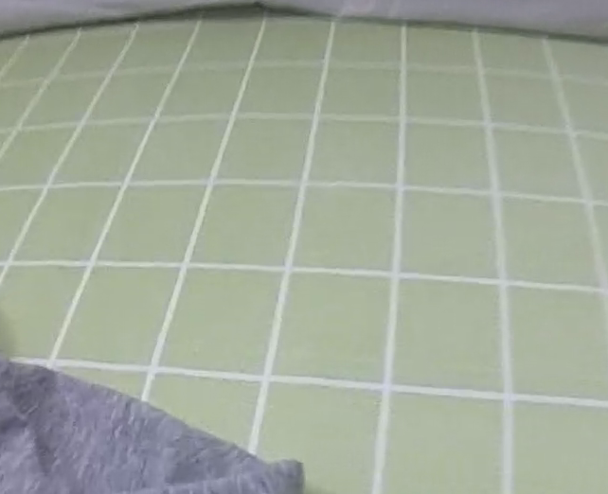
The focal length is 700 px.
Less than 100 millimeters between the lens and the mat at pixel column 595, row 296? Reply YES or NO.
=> NO
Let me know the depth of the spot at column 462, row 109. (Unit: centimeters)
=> 31.1 centimeters
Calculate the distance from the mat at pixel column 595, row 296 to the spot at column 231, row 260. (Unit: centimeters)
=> 13.0 centimeters
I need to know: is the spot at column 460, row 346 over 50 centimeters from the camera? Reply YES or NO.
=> NO
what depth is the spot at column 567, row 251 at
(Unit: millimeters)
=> 246 millimeters
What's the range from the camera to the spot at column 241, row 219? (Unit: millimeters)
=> 269 millimeters
